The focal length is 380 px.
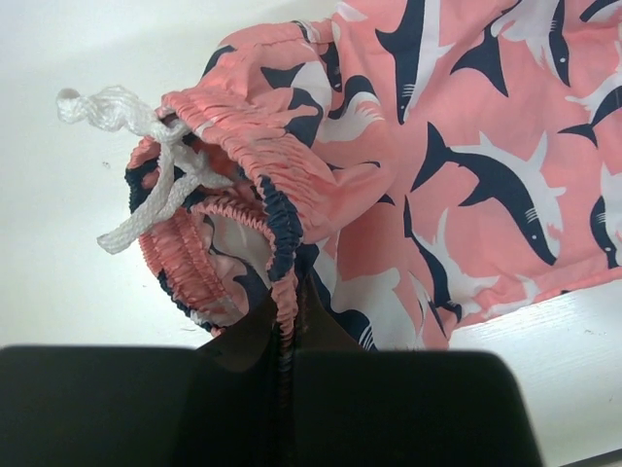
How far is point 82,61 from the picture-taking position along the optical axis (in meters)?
0.334

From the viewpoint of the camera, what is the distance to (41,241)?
1.143 feet

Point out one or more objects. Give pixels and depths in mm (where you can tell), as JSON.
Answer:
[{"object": "gathered elastic waistband", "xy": [277, 208], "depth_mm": 108}, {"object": "white drawstring", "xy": [127, 111]}]

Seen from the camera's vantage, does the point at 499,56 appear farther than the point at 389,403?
Yes

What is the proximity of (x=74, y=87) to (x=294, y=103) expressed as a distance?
0.286 meters

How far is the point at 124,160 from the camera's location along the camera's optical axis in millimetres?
343

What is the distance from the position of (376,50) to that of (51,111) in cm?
28.7

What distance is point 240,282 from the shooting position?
0.162m

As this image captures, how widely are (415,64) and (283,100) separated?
18.7cm

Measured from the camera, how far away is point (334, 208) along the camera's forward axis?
134 mm

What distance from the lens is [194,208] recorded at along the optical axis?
0.150m

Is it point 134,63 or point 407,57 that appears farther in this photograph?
point 134,63

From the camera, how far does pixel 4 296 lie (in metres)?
0.352

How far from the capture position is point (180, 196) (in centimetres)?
14.2

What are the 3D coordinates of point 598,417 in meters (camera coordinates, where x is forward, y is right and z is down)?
(0.373, 0.283, 0.178)

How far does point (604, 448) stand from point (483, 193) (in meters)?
0.287

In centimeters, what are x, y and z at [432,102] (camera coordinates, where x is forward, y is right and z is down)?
(31.3, 10.0, -11.0)

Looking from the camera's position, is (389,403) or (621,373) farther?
(621,373)
